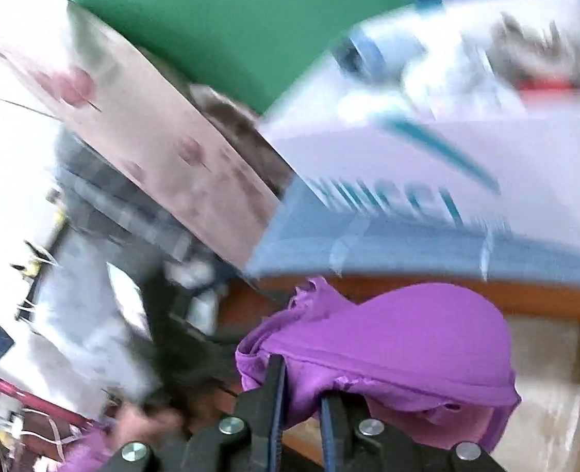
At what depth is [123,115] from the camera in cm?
66.3

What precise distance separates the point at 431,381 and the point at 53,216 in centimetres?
162.7

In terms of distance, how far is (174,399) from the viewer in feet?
0.646

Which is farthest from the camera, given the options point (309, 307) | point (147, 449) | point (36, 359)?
point (36, 359)

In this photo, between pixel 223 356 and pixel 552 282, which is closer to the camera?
pixel 552 282

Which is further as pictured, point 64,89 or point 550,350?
point 64,89

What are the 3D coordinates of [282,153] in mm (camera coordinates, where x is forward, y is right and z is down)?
(301, -7, -80)

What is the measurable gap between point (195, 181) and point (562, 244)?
30.61 inches

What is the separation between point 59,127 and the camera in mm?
1209

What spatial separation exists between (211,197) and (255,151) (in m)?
0.193

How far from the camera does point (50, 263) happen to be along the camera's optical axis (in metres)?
0.908

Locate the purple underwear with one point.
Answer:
(388, 336)

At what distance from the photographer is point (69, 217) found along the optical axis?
93.7cm

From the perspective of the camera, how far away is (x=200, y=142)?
75.2 centimetres

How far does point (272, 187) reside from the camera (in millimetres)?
862

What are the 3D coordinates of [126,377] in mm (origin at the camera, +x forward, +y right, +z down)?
(210, -133, 108)

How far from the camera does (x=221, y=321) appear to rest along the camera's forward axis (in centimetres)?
123.0

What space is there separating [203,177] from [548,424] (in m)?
0.853
